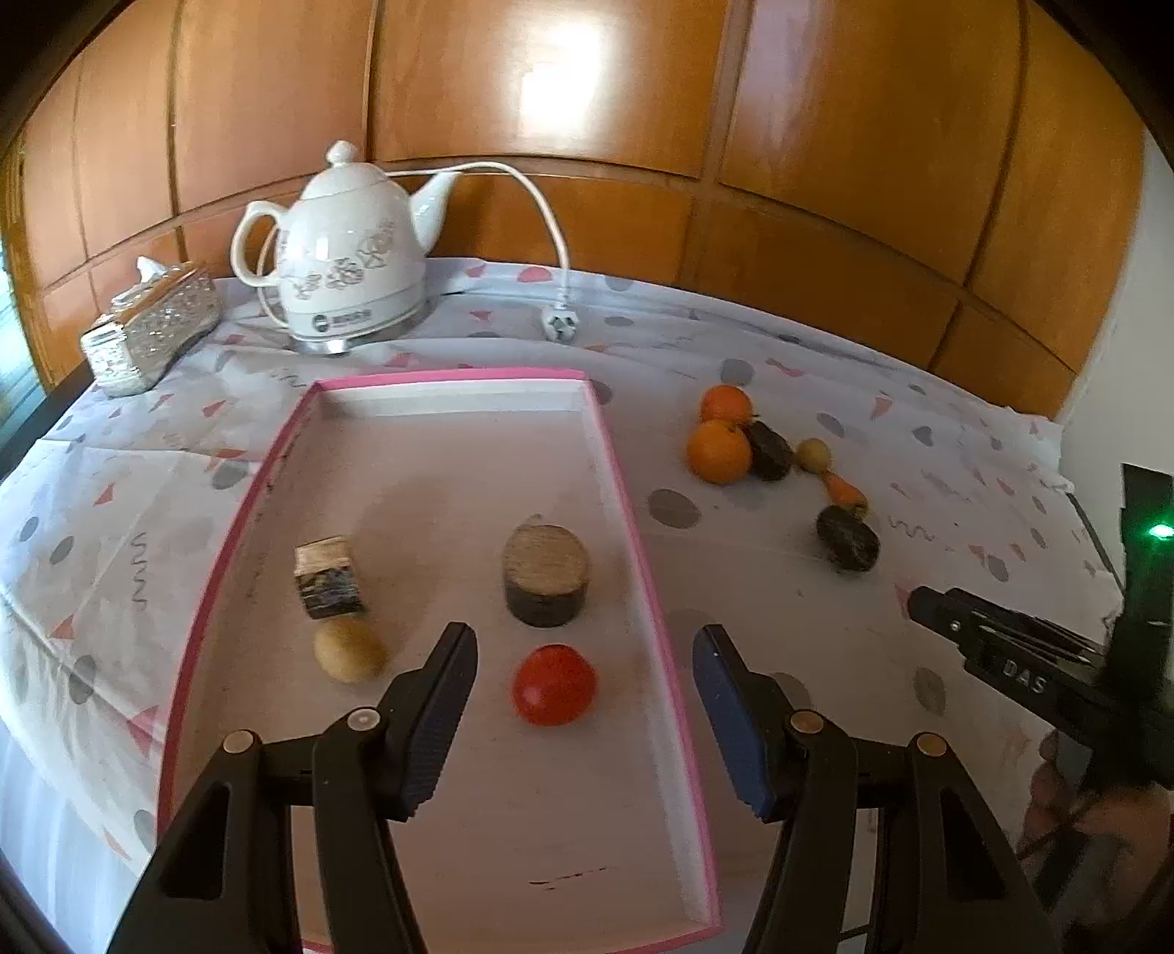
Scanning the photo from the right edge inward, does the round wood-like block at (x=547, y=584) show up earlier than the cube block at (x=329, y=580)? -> yes
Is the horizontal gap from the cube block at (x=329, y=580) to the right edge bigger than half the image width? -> yes
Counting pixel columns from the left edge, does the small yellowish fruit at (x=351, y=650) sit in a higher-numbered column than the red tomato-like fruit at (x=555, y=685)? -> no
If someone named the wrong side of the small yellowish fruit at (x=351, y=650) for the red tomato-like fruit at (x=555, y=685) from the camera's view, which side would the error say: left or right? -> left
